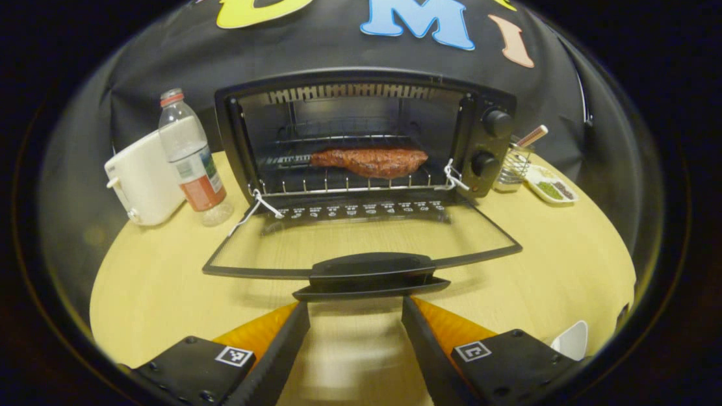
Prompt: what's the real distance the spot at (383, 115) to the spot at (293, 62)
(A) 169.8 cm (B) 29.3 cm (C) 94.5 cm (D) 52.6 cm
Response: B

Prompt: How much distance separates the camera from the spot at (214, 332)?
(A) 52.6 cm (B) 13.0 cm (C) 20.7 cm (D) 33.0 cm
Response: B

Prompt: Is the spot at (227, 123) or the spot at (224, 178) the nearer one?
(A) the spot at (227, 123) (B) the spot at (224, 178)
Response: A

Prompt: Taking depth into account, what's the distance between the spot at (214, 332) and the spot at (316, 254)?
(A) 3.6 cm (B) 7.6 cm (C) 16.3 cm
Response: C

Prompt: Depth reading at the spot at (383, 115)?
(A) 25.4 cm (B) 15.2 cm (C) 42.6 cm
Response: C

